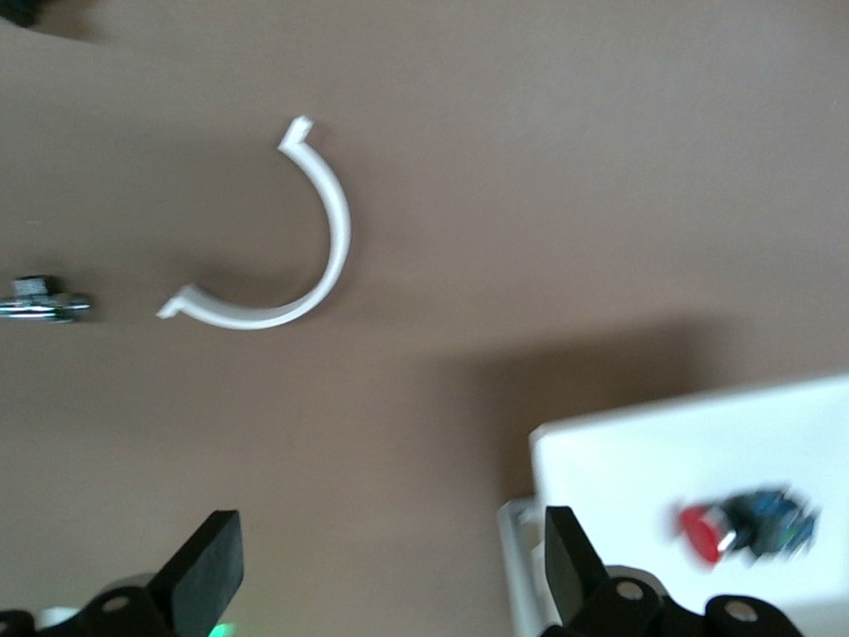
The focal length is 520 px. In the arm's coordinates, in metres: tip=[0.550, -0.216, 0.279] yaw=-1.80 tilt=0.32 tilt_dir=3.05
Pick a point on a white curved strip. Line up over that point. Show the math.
White curved strip: at (193, 301)
Going straight down, the gripper lands at: (399, 263)
Error right in the picture ≈ -0.168 m
Error up in the picture ≈ -0.021 m
Picture right, in the arm's axes = (cos(yaw), sin(yaw)) = (cos(-1.80), sin(-1.80)) = (-0.227, -0.974)
Picture up, in the arm's axes = (-sin(yaw), cos(yaw)) = (0.974, -0.227)
Move = error right × picture right + error up × picture up = -0.168 × (-0.227, -0.974) + (-0.021) × (0.974, -0.227) = (0.018, 0.168) m
Target = tip + move = (0.550, -0.216) + (0.018, 0.168) = (0.568, -0.048) m
Distance to move = √(0.018² + 0.168²) = 0.169 m
Lined up to begin with (within 0.02 m)? 0.169 ≥ 0.02, so no
